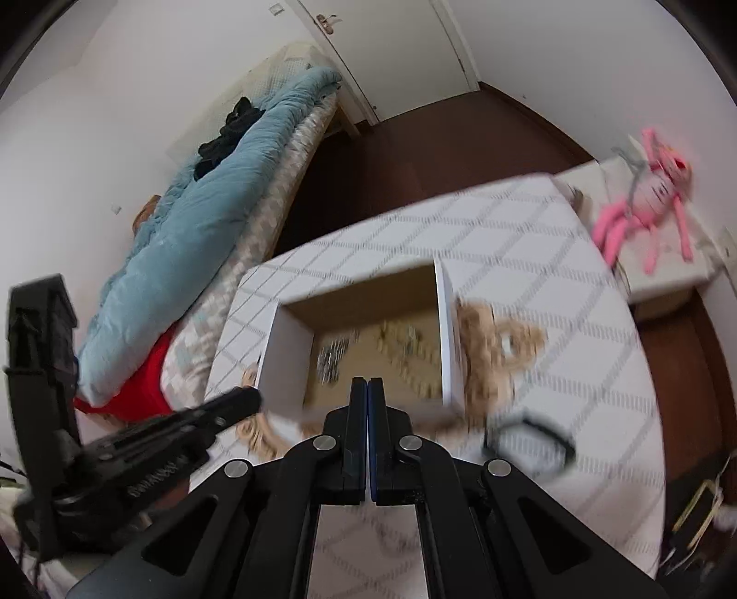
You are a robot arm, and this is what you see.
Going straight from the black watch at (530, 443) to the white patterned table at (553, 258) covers 18.4 cm.
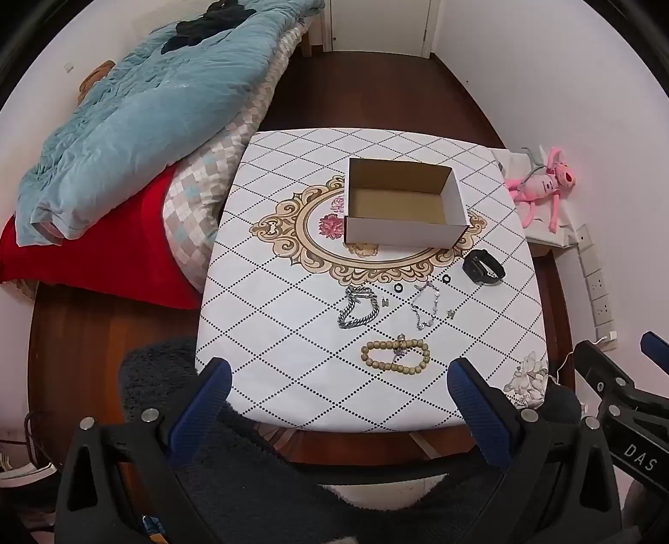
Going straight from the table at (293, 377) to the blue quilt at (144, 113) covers 56.2 cm.
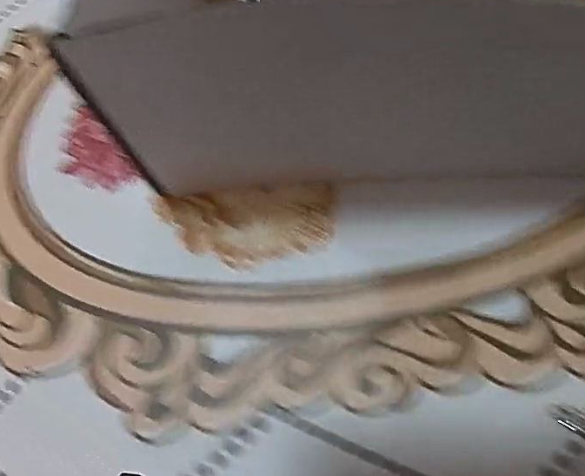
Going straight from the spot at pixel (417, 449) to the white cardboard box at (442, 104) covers 8.1 cm.
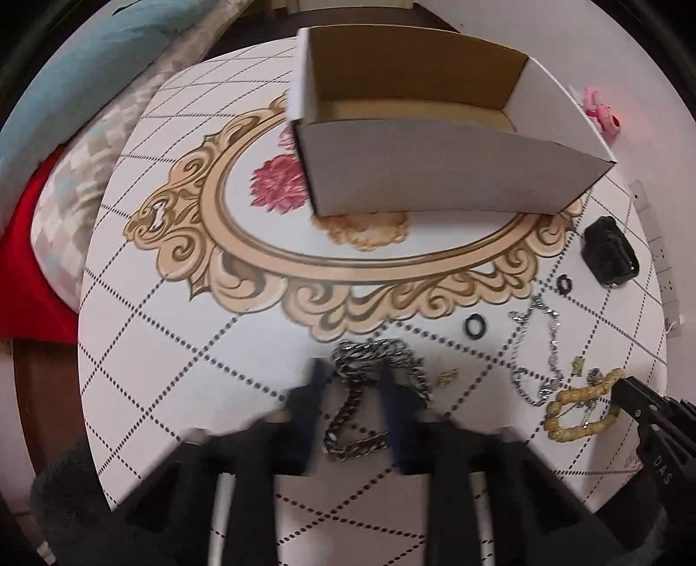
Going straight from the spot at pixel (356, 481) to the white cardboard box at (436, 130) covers 16.4 cm.
